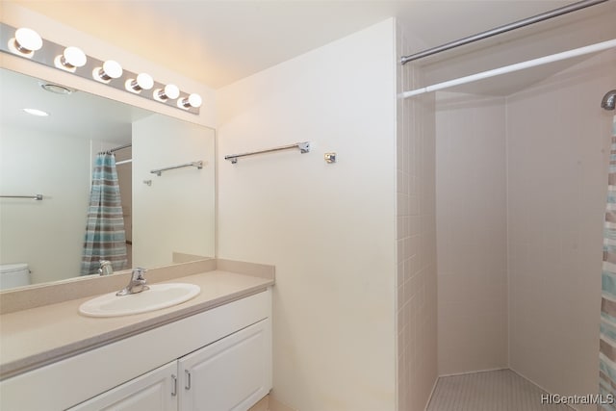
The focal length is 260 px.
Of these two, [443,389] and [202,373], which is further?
[443,389]

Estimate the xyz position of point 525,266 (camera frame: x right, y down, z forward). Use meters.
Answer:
(1.73, 0.48, 2.08)

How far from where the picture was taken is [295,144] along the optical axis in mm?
1561

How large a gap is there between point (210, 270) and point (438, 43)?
2131mm

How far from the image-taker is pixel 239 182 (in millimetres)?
1875

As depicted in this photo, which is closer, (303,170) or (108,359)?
(108,359)

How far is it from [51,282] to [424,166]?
220 cm

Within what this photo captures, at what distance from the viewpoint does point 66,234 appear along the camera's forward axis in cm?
137

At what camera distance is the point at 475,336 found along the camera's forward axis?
7.08 feet

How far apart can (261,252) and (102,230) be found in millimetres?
920

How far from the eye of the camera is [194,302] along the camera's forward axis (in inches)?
50.5

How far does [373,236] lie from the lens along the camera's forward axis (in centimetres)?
132

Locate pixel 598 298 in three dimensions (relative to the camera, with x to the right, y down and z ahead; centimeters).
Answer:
(175, 56, 157)

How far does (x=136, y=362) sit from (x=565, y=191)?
267 centimetres

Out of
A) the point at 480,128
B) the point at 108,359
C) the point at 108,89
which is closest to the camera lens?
the point at 108,359

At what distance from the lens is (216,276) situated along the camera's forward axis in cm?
179

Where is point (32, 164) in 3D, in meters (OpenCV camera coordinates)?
(-1.35, -0.20, 1.27)

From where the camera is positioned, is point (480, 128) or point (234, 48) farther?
point (480, 128)

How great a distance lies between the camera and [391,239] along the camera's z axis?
1275 mm

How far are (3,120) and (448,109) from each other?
2.75 m

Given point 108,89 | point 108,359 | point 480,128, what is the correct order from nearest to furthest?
point 108,359 → point 108,89 → point 480,128

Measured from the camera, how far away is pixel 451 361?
7.01ft

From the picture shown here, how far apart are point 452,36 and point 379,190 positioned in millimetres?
998
